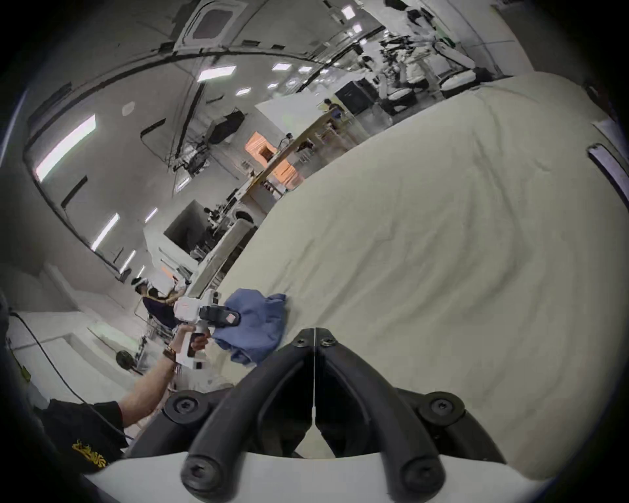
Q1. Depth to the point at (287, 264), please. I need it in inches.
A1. 20.3 inches.

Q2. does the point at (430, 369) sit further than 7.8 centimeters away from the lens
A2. yes

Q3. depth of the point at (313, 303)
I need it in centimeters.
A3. Close to 32.4 centimeters.

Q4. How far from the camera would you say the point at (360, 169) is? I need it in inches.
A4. The depth is 24.0 inches.

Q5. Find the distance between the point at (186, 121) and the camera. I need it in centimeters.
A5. About 352.8 centimeters from the camera.

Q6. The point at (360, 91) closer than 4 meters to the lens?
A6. no

